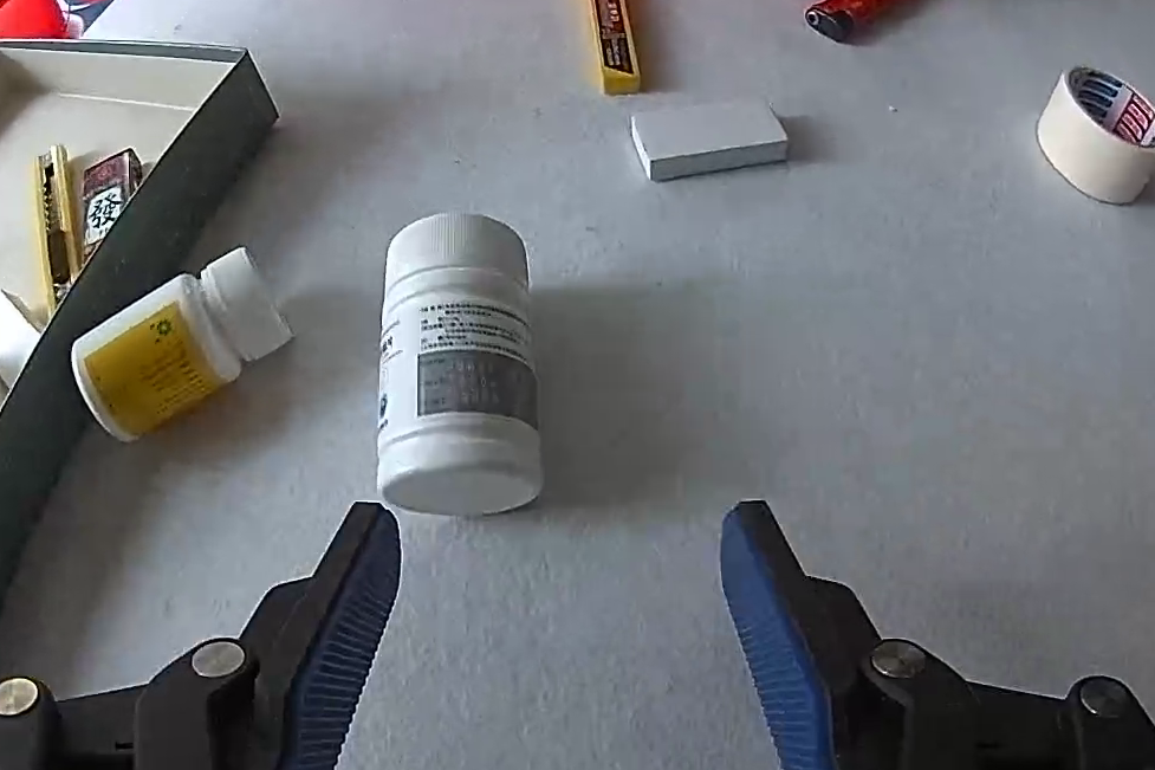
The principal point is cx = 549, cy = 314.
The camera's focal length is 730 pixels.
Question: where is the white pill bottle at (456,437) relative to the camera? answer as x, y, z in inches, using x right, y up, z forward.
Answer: (-0.9, -0.9, 6.1)

